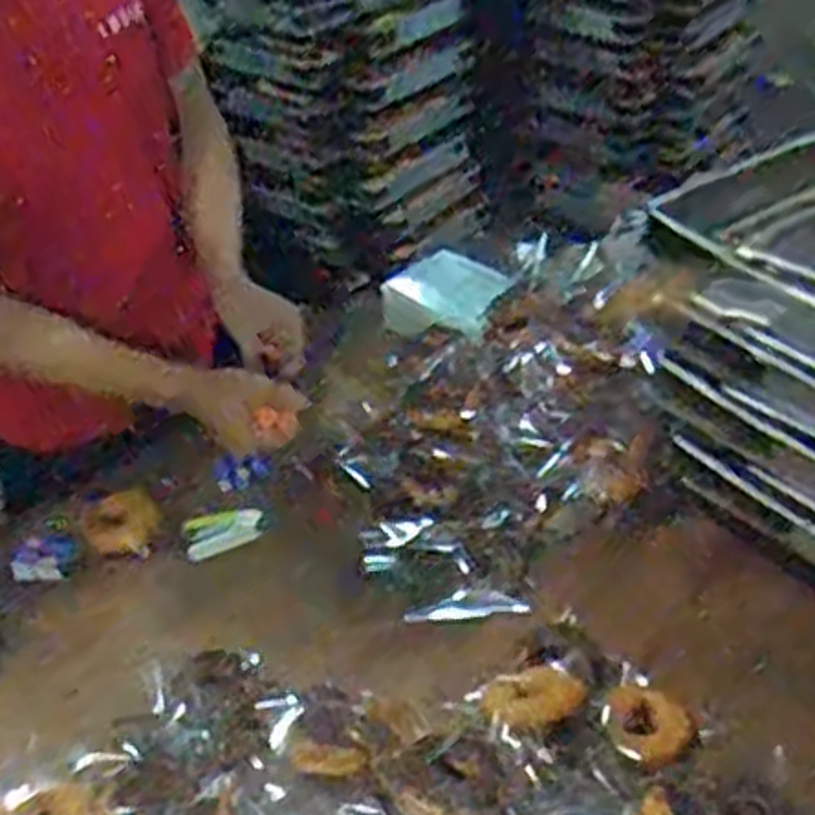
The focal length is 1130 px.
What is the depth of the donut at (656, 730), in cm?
95.4
